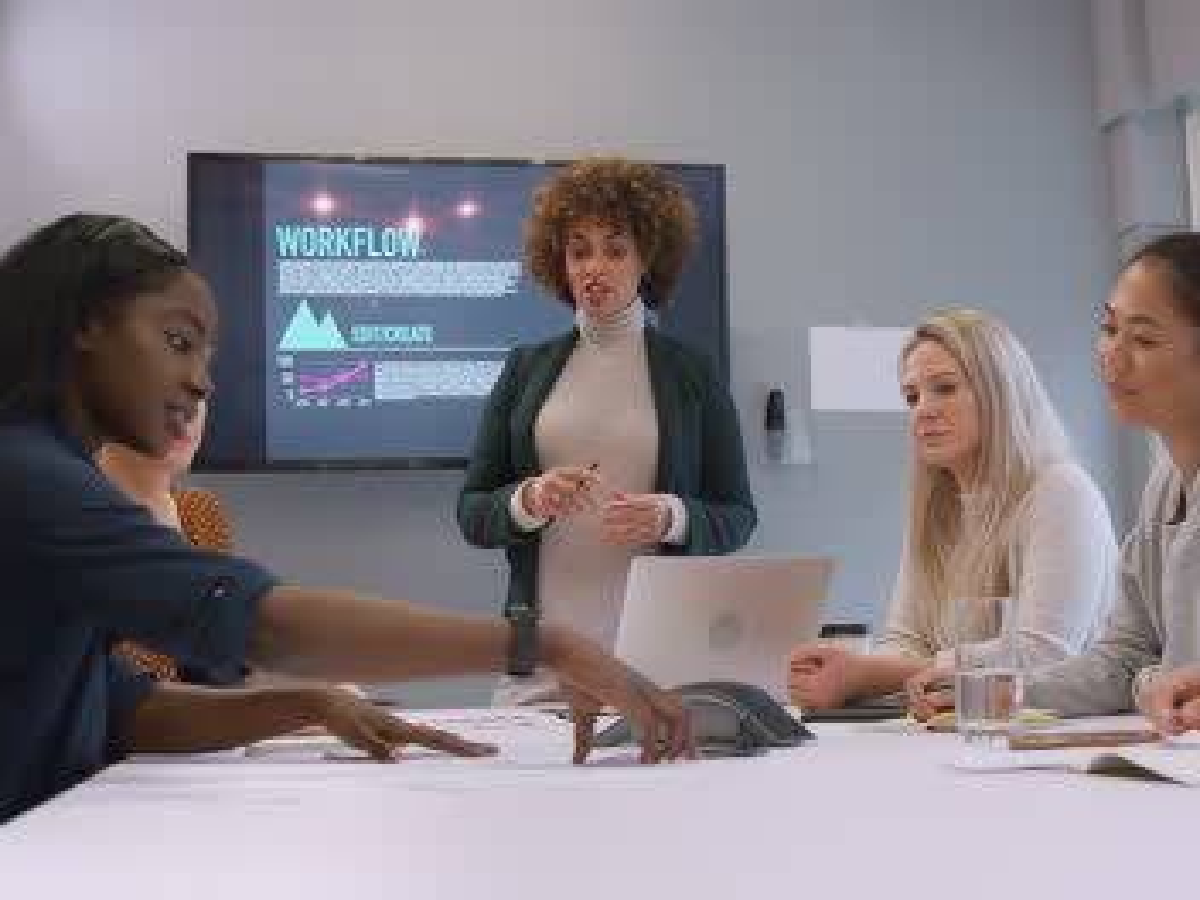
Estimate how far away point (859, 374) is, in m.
4.383
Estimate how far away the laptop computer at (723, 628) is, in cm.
224.0
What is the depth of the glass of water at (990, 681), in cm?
148.1
